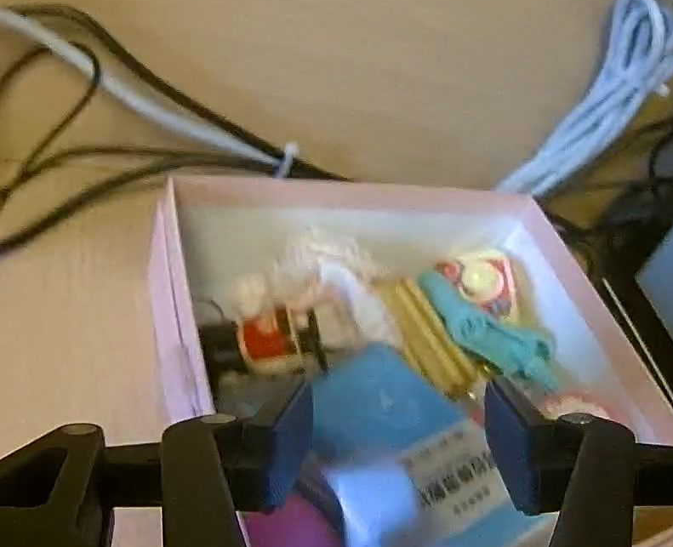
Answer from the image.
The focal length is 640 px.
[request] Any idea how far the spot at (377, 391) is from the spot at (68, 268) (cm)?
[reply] Roughly 16.2 centimetres.
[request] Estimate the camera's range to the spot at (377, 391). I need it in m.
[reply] Roughly 0.250 metres.
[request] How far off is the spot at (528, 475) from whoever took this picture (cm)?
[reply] Roughly 10.1 centimetres.
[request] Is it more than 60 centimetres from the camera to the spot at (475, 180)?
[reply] No.
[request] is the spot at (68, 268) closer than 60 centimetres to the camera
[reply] Yes.
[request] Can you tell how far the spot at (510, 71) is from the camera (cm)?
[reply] Roughly 35.3 centimetres.
